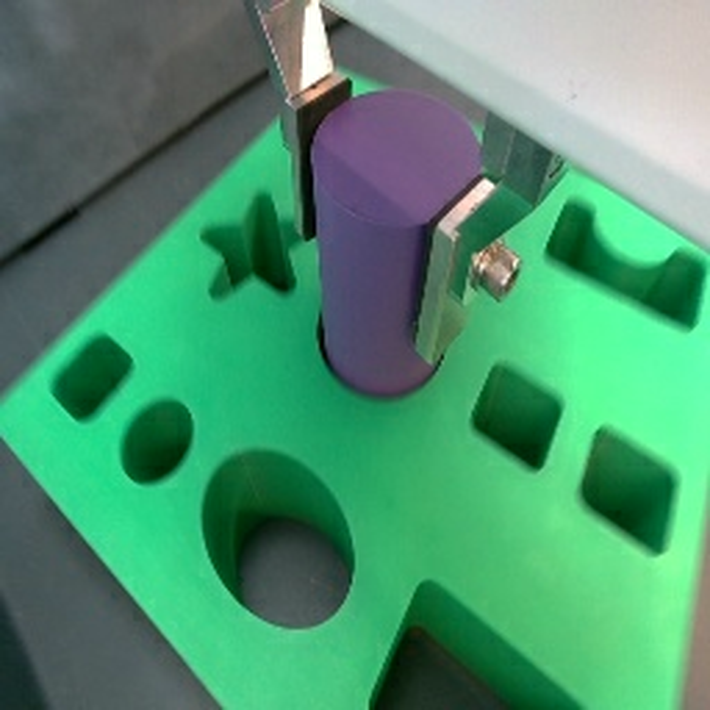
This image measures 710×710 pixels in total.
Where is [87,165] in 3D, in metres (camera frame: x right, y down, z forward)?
(-0.175, -0.098, 0.290)

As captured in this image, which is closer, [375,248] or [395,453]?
[375,248]

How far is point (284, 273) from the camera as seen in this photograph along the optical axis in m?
0.24

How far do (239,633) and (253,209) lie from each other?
0.493ft

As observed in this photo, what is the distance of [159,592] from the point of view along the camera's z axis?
5.27 inches

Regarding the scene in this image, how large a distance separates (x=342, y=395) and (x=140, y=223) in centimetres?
19.8

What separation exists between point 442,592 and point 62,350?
0.540ft

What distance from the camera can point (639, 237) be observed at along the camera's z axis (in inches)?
7.71

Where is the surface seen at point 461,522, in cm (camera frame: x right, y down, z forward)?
(3.7, 4.0, 14.0)

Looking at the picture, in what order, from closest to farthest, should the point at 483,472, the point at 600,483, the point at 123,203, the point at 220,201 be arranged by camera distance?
the point at 483,472 → the point at 600,483 → the point at 220,201 → the point at 123,203

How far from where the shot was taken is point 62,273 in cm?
26.8

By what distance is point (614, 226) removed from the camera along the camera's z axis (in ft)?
0.65

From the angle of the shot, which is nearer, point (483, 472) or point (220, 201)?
point (483, 472)

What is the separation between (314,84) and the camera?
136 millimetres

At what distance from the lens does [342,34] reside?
39.3 centimetres

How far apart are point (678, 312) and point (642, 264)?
29 mm

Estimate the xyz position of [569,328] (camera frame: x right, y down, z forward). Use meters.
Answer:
(0.090, -0.009, 0.174)

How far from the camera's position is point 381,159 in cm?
12.6

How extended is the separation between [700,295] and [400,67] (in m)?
0.27

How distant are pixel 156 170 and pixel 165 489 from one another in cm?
22.4

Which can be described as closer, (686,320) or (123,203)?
(686,320)

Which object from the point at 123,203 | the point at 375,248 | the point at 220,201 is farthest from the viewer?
the point at 123,203

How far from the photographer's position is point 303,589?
0.588 ft
